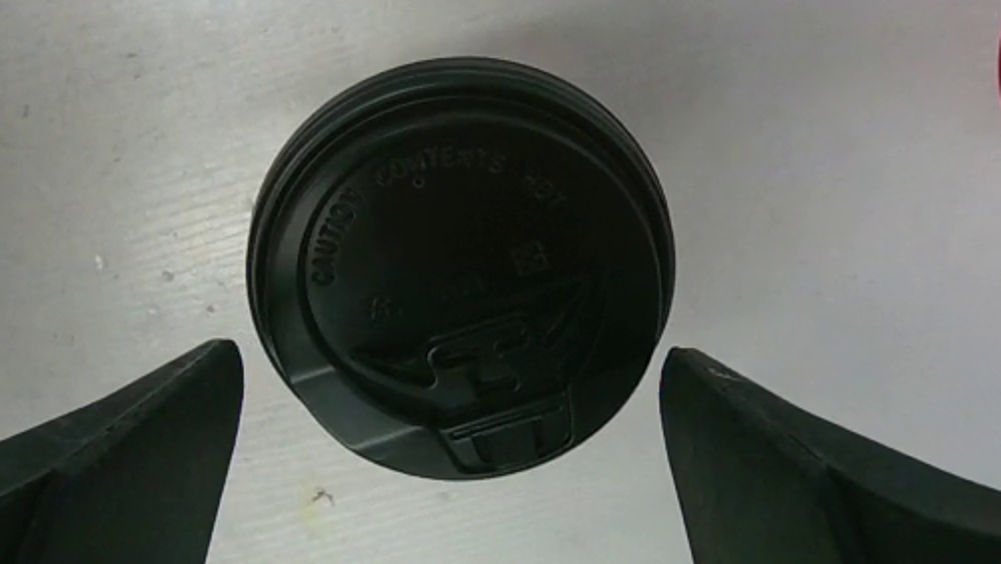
| black lid position in the image | (462,255) |
